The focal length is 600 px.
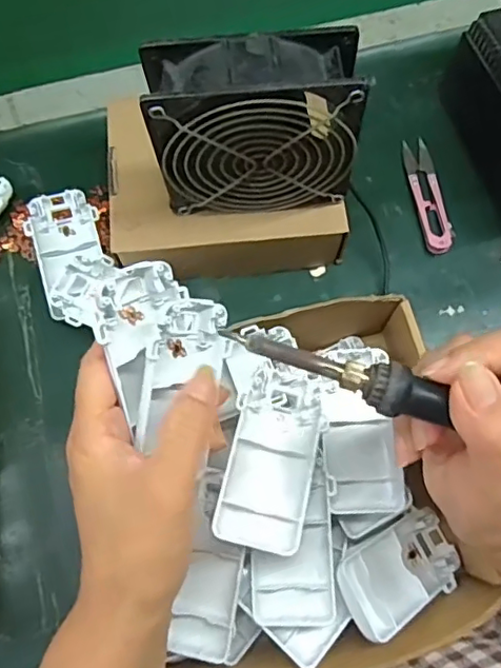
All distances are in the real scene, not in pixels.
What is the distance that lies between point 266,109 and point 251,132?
20 millimetres

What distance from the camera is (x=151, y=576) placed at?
0.867ft

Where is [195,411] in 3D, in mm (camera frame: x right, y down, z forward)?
(-25, 35, 276)

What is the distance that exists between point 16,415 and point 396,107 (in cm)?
38.9

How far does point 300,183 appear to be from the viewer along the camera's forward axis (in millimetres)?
381

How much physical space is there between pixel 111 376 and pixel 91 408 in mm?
18

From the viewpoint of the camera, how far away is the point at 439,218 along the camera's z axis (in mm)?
466

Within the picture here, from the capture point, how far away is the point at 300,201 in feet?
1.328

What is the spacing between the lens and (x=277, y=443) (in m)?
0.340

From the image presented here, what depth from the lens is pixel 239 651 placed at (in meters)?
0.358

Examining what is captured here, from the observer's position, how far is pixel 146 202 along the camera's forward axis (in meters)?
0.413

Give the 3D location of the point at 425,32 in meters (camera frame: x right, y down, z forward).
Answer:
(0.158, -0.272, 0.525)

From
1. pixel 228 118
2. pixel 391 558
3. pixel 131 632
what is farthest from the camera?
pixel 391 558

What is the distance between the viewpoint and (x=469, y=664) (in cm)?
29.8

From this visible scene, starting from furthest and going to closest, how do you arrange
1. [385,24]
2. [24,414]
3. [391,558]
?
[385,24] > [24,414] > [391,558]

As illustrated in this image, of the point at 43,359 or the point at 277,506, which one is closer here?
the point at 277,506

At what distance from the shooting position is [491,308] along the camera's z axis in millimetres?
445

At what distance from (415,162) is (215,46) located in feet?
0.757

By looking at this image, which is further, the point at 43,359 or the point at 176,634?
the point at 43,359

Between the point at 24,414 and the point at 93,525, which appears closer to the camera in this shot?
the point at 93,525

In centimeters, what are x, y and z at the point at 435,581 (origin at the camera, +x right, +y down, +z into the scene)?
(11.2, 14.9, 36.9)

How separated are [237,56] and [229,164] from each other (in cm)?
6.6

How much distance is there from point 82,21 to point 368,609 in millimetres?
786
